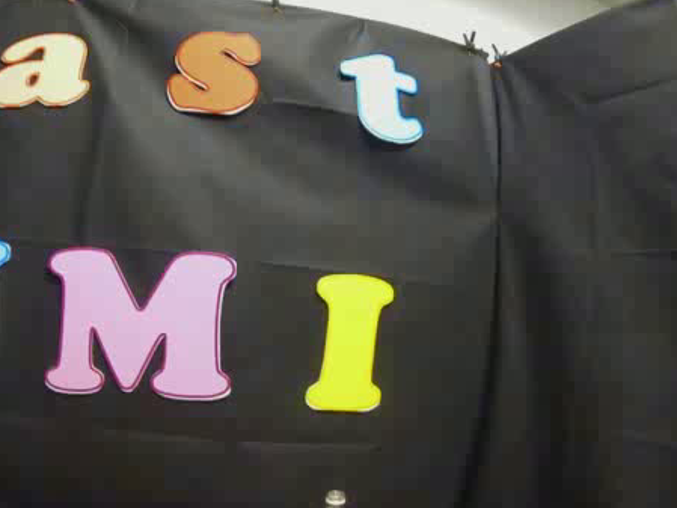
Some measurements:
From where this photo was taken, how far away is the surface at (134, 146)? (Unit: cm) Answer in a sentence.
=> The depth is 85.9cm.
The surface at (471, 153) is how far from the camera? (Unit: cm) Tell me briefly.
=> 120.6cm or so.
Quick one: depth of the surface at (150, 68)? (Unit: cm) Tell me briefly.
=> Looks like 91.4cm.
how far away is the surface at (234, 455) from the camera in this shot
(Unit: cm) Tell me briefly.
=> 82.1cm, roughly.
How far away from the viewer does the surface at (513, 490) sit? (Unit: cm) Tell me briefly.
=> 86.7cm.
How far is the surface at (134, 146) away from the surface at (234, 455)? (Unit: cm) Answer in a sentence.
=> It's about 70.4cm.
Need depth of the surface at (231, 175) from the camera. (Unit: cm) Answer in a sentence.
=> The depth is 93.8cm.
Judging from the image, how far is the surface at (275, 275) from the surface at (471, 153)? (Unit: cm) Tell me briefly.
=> Just about 65.0cm.
